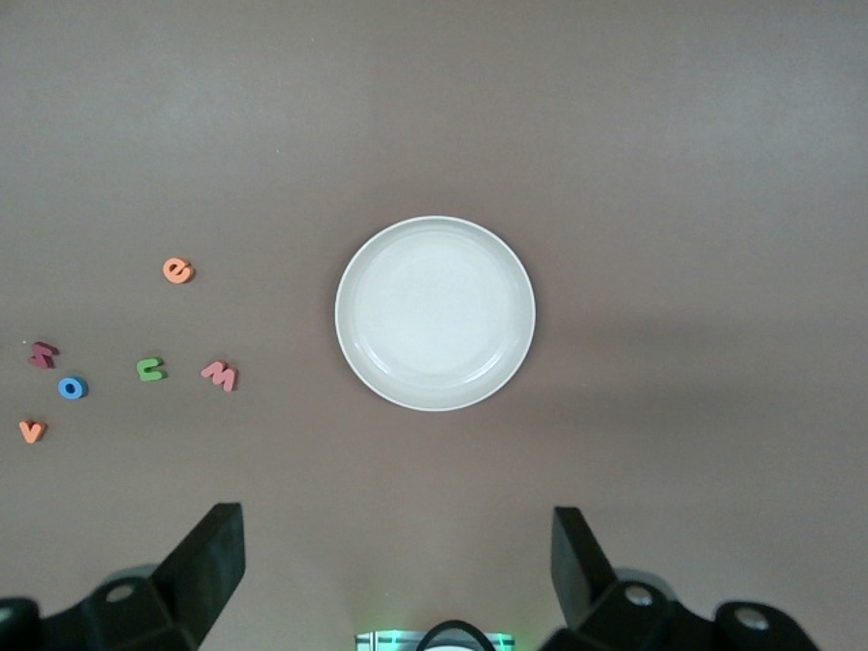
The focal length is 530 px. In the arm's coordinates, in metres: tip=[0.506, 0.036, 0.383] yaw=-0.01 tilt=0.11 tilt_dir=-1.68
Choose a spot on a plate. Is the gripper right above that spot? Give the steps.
Plate: pixel (436, 308)
Spot straight below the gripper: (426, 302)
Gap right in the image ≈ 0.009 m
Gap up in the image ≈ -0.006 m
Image right, in the arm's axes = (cos(yaw), sin(yaw)) = (cos(-0.01), sin(-0.01)) = (1.000, -0.010)
Image up, in the arm's axes = (-sin(yaw), cos(yaw)) = (0.010, 1.000)
Move = gap right * image right + gap up * image up = 0.009 * (1.000, -0.010) + (-0.006) * (0.010, 1.000) = (0.009, -0.006) m
Target = tip + move = (0.506, 0.036) + (0.009, -0.006) = (0.515, 0.030) m
Length of the move = sqrt(0.009^2 + (-0.006)^2) = 0.011 m
Lined up (within 0.02 m)? 0.011 < 0.02, so yes
